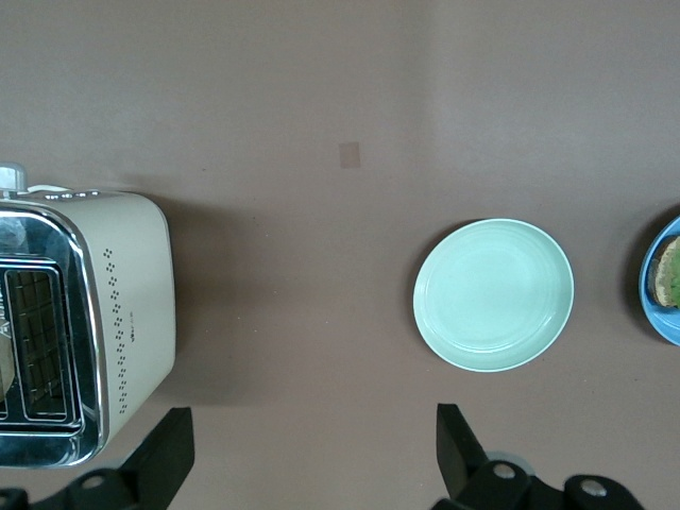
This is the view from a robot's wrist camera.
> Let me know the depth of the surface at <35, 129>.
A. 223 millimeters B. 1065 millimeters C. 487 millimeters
C.
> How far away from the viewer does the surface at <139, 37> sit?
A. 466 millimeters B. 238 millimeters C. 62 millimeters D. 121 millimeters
A.
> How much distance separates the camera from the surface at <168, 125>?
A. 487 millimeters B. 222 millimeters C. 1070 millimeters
A.
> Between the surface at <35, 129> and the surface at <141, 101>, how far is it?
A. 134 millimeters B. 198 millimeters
A.
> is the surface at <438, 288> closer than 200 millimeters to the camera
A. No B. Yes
A.
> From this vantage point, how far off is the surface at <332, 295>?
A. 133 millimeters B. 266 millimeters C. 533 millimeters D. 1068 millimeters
C.
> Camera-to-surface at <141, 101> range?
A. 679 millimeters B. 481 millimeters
B.
